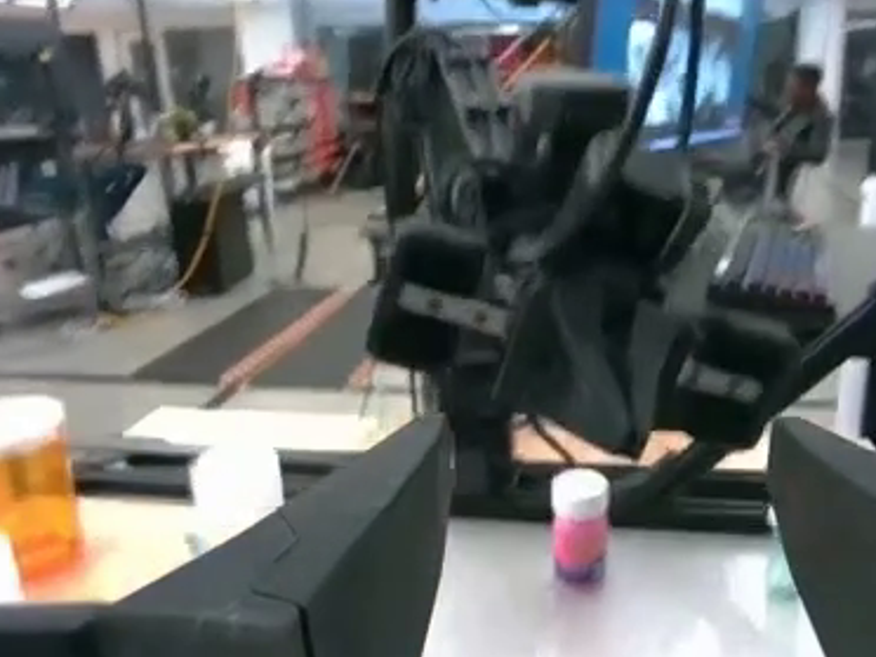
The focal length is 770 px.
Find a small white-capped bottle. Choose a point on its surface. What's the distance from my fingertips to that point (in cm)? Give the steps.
Where the fingertips would meet: pixel (614, 449), depth ≈ 11.0 cm
Small white-capped bottle: pixel (580, 526), depth ≈ 52.0 cm
Forward = object depth − fingertip depth = 52.0 − 11.0 = 41.0 cm
Right of the fingertips ≈ 1.5 cm
Down from the fingertips ≈ 12.4 cm
Straight-line distance = √(forward² + right² + down²) = √(41.0² + 1.5² + 12.4²) = 42.9 cm
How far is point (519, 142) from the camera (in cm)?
38.0
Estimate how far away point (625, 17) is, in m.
0.81
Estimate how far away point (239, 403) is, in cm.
276.6
